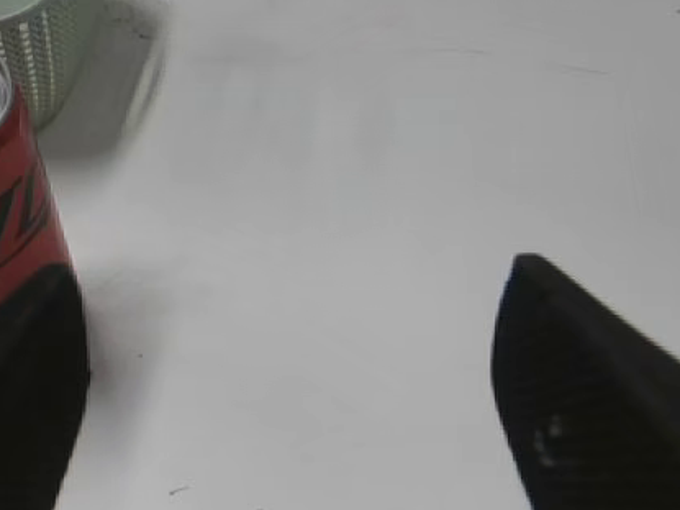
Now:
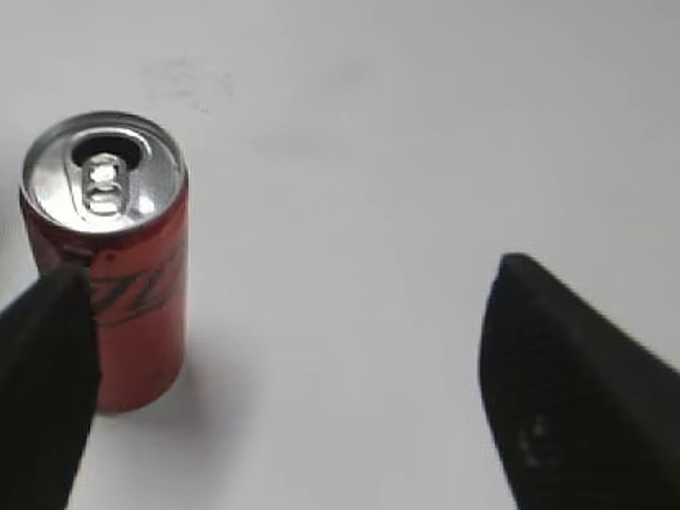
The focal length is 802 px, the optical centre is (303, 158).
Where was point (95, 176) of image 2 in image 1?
moved
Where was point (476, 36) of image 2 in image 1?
out of view
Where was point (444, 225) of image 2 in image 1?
[408, 119]
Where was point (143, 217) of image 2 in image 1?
moved
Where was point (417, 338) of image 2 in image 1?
[394, 231]
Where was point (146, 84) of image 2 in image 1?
hidden
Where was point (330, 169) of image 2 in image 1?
[284, 79]
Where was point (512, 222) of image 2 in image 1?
[474, 108]
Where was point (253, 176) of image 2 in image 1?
[206, 95]
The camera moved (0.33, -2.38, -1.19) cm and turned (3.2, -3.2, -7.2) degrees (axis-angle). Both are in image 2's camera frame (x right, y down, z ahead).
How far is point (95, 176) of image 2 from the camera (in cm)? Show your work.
In image 1: it moved, so can't triangulate
Estimated depth ≈ 25.6 cm
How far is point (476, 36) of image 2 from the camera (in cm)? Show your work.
In image 1: out of view, so can't triangulate
Estimated depth ≈ 53.7 cm
